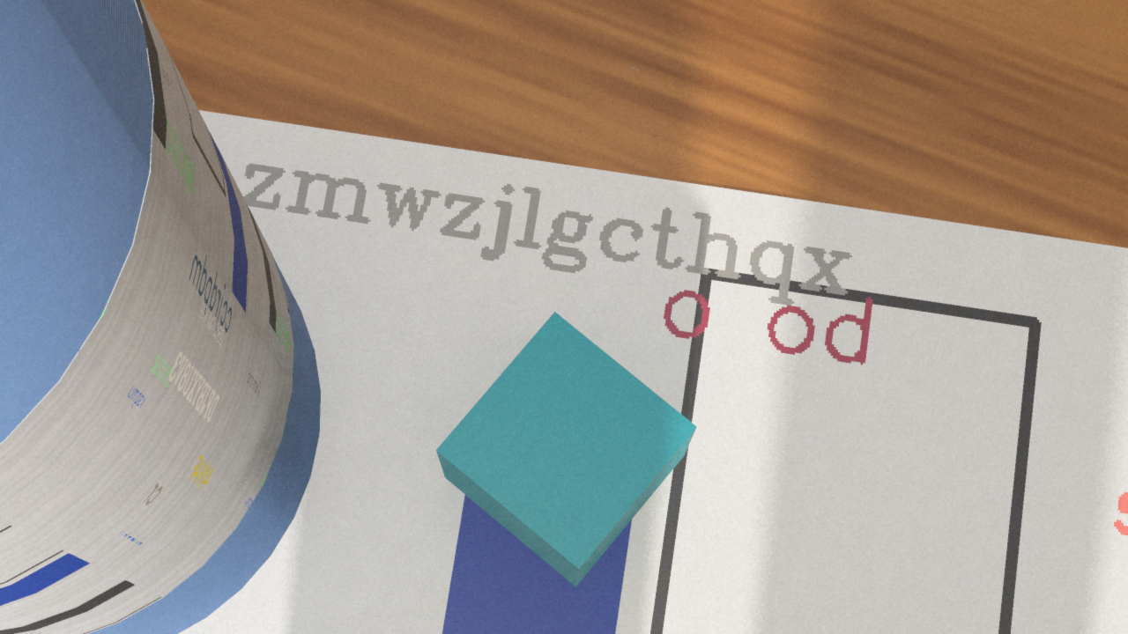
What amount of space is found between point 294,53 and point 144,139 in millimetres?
174

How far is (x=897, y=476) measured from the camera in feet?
1.143

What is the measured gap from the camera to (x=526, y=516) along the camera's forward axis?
31.6cm

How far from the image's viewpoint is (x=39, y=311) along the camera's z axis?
178 mm

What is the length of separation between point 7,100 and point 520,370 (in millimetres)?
175

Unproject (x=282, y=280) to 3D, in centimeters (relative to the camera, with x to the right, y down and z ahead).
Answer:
(-4.6, -0.6, 32.0)

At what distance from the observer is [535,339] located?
323 millimetres

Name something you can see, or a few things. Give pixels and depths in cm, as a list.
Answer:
- cube (565,448): 31.8 cm

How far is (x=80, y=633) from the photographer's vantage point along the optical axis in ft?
0.978

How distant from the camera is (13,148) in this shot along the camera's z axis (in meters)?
0.156

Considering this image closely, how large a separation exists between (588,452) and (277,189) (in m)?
0.083

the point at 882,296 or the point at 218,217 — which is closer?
the point at 218,217

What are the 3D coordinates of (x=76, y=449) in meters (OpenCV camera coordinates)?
(-0.052, 0.014, 0.212)

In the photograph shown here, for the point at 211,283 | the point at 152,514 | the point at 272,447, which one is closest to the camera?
the point at 211,283

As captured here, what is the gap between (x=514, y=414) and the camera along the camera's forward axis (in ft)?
1.049

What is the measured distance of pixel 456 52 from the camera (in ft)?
1.201

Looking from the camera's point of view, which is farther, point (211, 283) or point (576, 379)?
point (576, 379)

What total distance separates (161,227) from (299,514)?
5.74 inches
